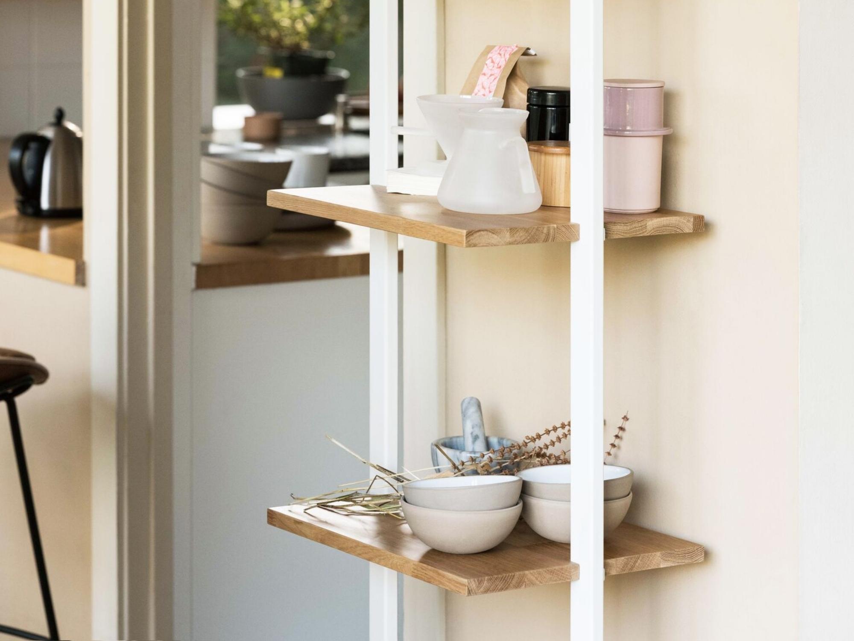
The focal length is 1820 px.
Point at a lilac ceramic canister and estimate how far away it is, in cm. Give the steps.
Position in the image: (633, 145)
Opposite edges: (631, 212), (636, 80)
Span in the image = sqrt((636 - 631)**2 + (212 - 80)**2) = 132 px
Actual span ~ 15.6 cm
Depth = focal length * actual span / span in the image = 1820 * 15.6 / 132 = 215.1 cm
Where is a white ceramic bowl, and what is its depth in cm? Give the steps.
Position in the image: (461, 527)
Opposite edges: (409, 525), (512, 528)
Span in the image = sqrt((512 - 409)**2 + (528 - 525)**2) = 103 px
Actual span ~ 12.2 cm
Depth = focal length * actual span / span in the image = 1820 * 12.2 / 103 = 215.6 cm
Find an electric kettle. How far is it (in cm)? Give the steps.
Position in the image: (48, 169)
Opposite edges: (47, 216), (57, 107)
Span in the image = sqrt((57 - 47)**2 + (216 - 107)**2) = 109 px
Actual span ~ 23.3 cm
Depth = focal length * actual span / span in the image = 1820 * 23.3 / 109 = 389.0 cm
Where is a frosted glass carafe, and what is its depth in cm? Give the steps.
Position in the image: (491, 166)
Opposite edges: (485, 213), (498, 108)
Span in the image = sqrt((498 - 485)**2 + (213 - 108)**2) = 106 px
Actual span ~ 12.3 cm
Depth = focal length * actual span / span in the image = 1820 * 12.3 / 106 = 211.2 cm
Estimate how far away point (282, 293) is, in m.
3.560
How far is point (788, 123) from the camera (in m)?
2.071
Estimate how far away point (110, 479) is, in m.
3.452
